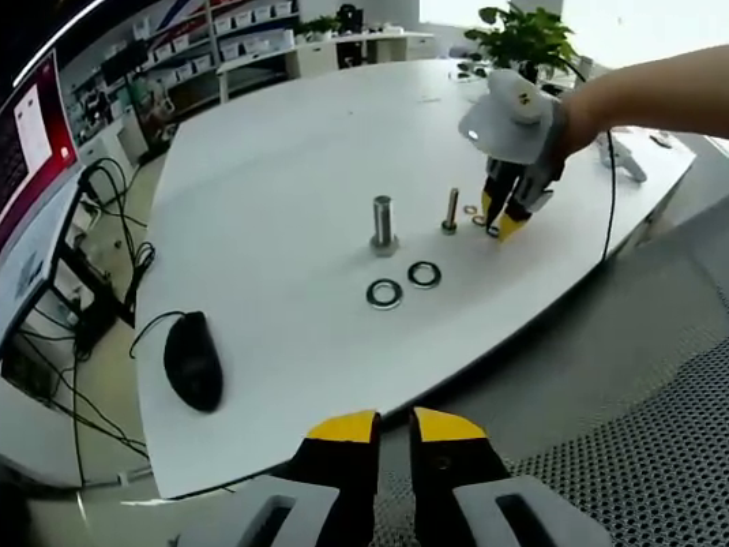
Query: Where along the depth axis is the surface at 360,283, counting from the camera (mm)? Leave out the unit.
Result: 305
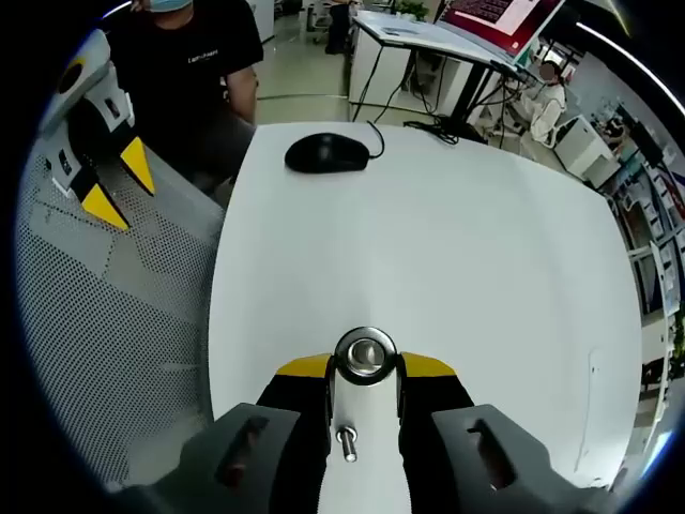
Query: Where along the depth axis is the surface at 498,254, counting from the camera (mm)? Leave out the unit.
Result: 261
